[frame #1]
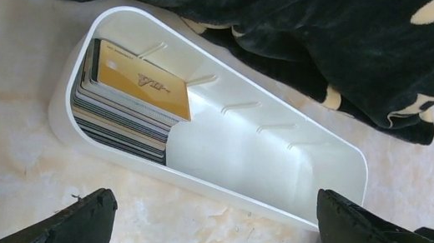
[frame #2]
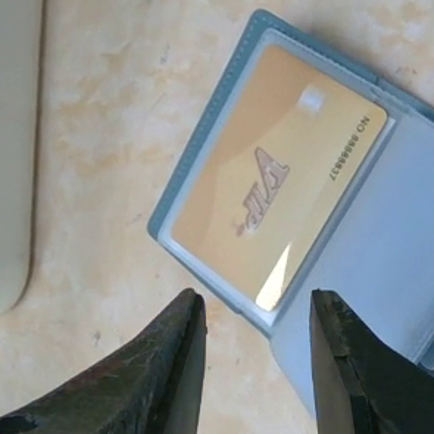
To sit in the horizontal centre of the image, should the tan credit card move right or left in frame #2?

left

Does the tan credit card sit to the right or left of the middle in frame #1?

left

